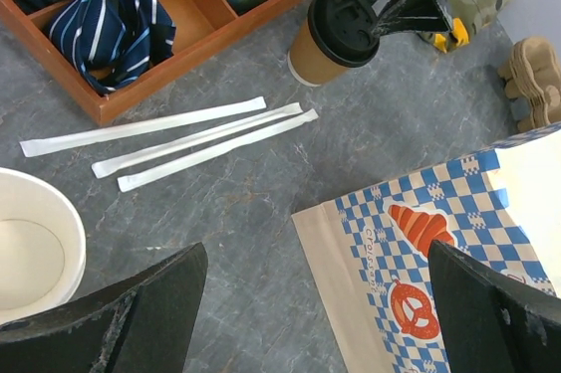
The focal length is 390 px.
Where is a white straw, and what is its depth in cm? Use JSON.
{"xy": [50, 145], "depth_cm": 34.8}
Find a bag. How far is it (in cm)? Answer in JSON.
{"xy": [484, 201], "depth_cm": 22.8}
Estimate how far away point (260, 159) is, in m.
0.449
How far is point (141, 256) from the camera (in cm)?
37.1
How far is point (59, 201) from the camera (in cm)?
21.9
